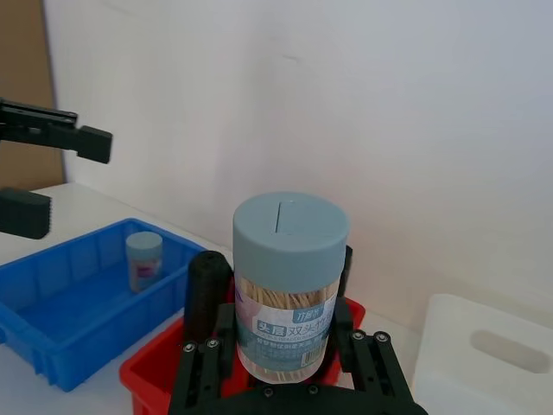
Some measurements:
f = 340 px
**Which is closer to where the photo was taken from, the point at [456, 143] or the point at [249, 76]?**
The point at [456, 143].

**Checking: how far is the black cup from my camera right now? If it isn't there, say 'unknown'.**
unknown

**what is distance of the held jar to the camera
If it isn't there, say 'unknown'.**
0.120 m.

